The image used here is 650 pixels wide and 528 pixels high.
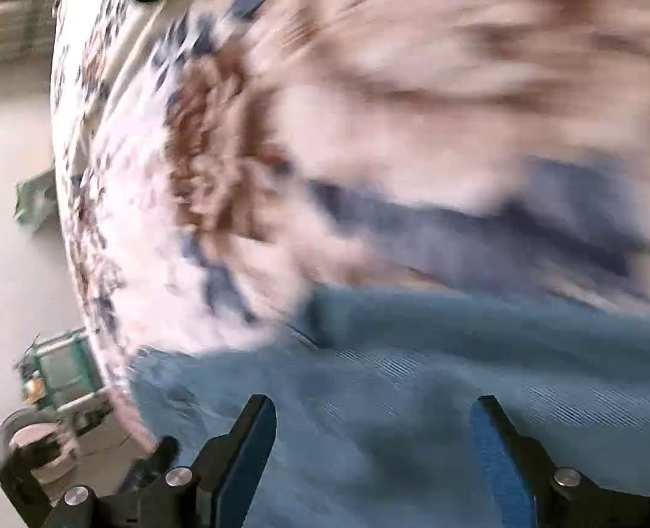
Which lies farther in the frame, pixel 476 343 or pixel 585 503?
pixel 476 343

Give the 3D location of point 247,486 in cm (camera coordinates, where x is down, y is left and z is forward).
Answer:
(5.6, 2.2, 8.3)

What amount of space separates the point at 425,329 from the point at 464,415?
31 mm

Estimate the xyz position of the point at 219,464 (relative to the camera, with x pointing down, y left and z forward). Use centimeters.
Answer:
(4.6, 2.6, 7.7)

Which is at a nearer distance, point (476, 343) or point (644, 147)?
point (644, 147)

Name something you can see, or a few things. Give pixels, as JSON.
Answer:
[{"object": "bedsheet", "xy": [435, 104]}]

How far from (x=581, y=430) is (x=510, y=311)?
42mm

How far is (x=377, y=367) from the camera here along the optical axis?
13.3cm

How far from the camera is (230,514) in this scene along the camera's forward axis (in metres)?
0.069

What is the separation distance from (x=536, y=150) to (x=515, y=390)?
0.067 m

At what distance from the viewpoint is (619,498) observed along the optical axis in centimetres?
5.0

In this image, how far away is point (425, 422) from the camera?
123 millimetres

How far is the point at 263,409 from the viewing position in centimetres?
10.8

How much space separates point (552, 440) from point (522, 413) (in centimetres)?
1.3

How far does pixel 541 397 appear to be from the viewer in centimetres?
8.8

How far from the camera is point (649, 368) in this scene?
6.6 centimetres

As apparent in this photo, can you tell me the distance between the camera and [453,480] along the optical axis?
0.118 meters

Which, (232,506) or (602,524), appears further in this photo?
(232,506)
